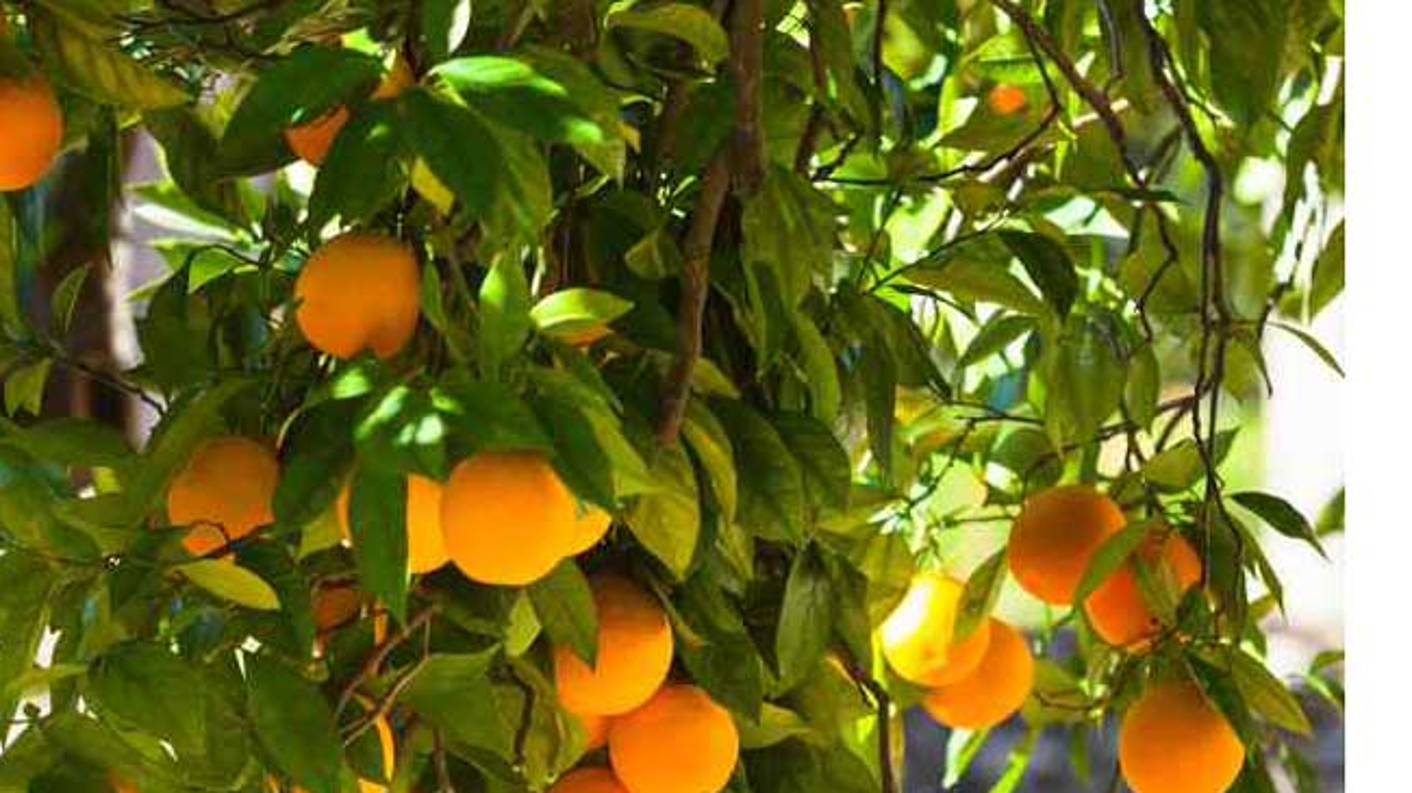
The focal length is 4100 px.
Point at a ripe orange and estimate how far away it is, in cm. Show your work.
Location: (515, 518)
Edge pixels: (444, 502), (600, 535)
Apparent size = √((600 - 444)² + (535 - 502)²) = 159 px
Real size ≈ 7.3 cm
Depth = focal length · real size / apparent size = 4100 · 7.3 / 159 = 188.2 cm
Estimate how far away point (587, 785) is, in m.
2.207
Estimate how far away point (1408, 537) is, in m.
1.614
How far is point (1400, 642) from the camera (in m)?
1.596
